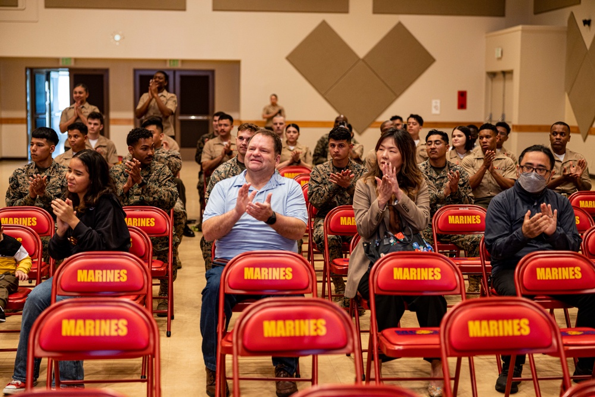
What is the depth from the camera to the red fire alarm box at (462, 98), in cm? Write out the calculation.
Opposite edges: (462, 90), (462, 109)
True span across the view ≈ 40.4 cm
Span in pixels = 109 - 90 = 19 px
Focal length ≈ 660 px
Distance = focal length * true span / span in pixels = 660 * 40.4 / 19 = 1403.4 cm
